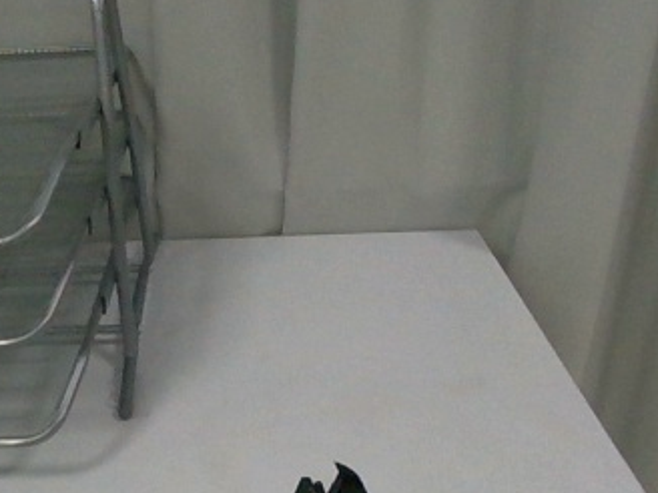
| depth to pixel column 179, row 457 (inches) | 19 |
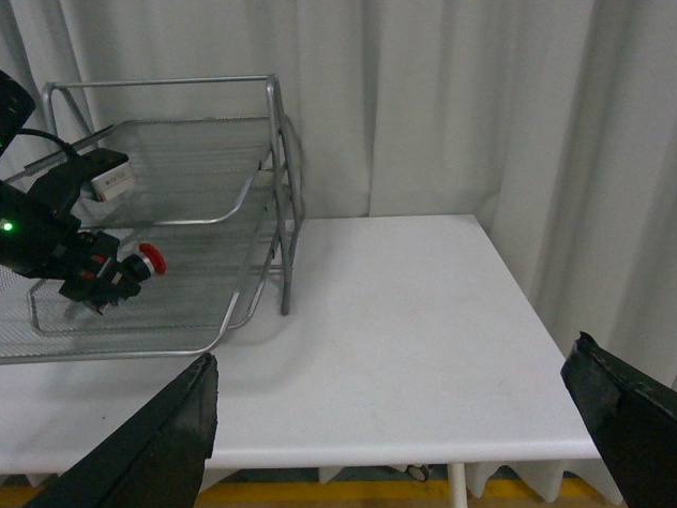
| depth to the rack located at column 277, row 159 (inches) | 21 |
